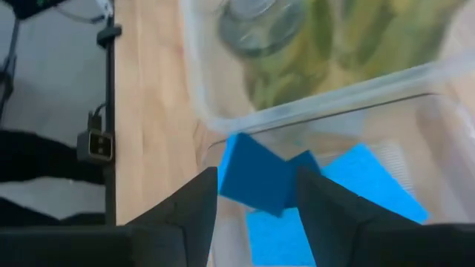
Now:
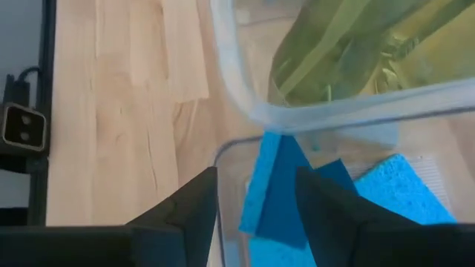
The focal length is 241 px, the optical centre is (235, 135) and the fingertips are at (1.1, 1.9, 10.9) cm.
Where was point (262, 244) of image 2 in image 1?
[256, 215]
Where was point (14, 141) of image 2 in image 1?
[95, 153]
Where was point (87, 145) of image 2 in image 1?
[138, 153]
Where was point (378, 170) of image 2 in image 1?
[343, 156]
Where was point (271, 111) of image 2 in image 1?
[225, 120]
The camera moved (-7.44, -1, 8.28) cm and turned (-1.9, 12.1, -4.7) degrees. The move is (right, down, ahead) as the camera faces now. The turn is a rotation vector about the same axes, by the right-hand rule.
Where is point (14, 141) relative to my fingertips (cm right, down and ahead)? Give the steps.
Same point in image 1: (95, 153)
Lens distortion: small, but there's too little parallax to triangulate reliably
Estimated depth ≈ 24.0 cm
Right of the camera ≈ -22.3 cm
Down from the camera ≈ 0.6 cm
From the fingertips = (right, down, depth) − fingertips = (-22.3, 0.6, 24.0) − (1.1, 1.9, 10.9) = (-23.4, -1.3, 13.1) cm
Is that point where the fingertips would close? no
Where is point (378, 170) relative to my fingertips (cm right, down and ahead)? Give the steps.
Same point in image 1: (343, 156)
Lens distortion: small
Corrected for the turn = (343, 156) rotated by (1.9, -12.1, 4.7) degrees = (285, 153)
Disparity in x = 285 − 378 = -93 px
Pixels from centre = 285 − 235 = 50 px
Depth = (focal length × move right − pixels from centre × move ahead) ÷ disparity = (241 × (-7.44) − 50 × 8.28) ÷ (-93) = (-1793.04 − 414) ÷ (-93) = -2207.04 ÷ (-93) = 23.7 cm
Right of the camera = (x − centre x) × depth ÷ focal length = (378 − 235) × 23.7 ÷ 241 = 14.1 cm
Down from the camera = (y − centre y) × depth ÷ focal length = (170 − 135) × 23.7 ÷ 241 = 3.4 cm
From the fingertips = (right, down, depth) − fingertips = (14.1, 3.4, 23.7) − (1.1, 1.9, 10.9) = (13.0, 1.5, 12.8) cm
Is that point where the fingertips would close? no
